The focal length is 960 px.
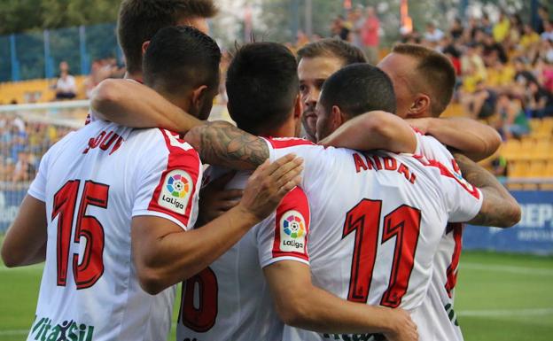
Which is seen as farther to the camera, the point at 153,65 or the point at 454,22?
the point at 454,22

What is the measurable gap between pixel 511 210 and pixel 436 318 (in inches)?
22.2

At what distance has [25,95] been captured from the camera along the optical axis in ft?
86.7

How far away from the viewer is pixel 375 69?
12.2 feet

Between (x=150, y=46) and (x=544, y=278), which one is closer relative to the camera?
(x=150, y=46)

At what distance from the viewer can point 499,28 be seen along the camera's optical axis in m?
24.6

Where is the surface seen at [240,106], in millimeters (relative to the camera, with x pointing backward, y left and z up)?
(-3592, 134, 239)

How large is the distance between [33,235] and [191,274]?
919 mm

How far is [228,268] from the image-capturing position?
3574 millimetres

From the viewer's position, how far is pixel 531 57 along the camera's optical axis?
888 inches

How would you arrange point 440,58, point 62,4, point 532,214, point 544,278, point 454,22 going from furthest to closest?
1. point 62,4
2. point 454,22
3. point 532,214
4. point 544,278
5. point 440,58

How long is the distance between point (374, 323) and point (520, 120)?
18.5 metres

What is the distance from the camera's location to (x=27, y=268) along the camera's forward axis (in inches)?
595

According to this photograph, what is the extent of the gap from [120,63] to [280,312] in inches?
835

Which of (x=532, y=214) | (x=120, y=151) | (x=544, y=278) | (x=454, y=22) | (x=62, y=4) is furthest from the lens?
(x=62, y=4)

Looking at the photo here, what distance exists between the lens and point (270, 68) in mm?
3580

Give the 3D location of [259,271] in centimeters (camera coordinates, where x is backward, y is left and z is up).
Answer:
(-356, 6, -37)

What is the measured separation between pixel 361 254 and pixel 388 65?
46.5 inches

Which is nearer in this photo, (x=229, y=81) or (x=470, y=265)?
(x=229, y=81)

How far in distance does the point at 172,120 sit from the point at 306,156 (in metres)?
0.51

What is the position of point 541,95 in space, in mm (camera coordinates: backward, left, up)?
(-21281, -5872, 1672)

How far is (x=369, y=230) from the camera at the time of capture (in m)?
3.55

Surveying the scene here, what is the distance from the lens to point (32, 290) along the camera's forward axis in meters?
12.3
